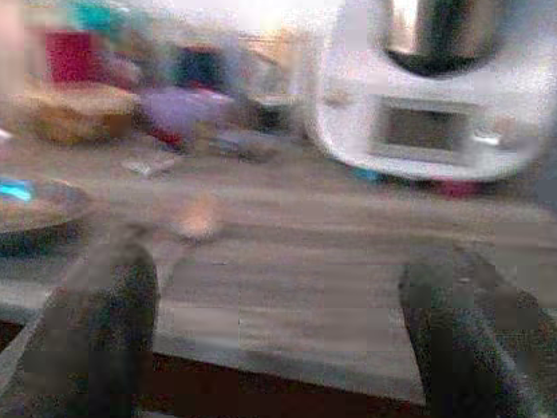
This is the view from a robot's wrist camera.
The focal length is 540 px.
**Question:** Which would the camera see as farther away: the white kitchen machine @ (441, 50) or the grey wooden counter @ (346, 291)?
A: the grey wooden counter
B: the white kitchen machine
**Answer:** B

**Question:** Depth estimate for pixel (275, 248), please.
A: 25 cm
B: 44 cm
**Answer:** B

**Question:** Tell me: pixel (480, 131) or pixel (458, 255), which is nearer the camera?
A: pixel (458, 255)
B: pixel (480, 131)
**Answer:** A

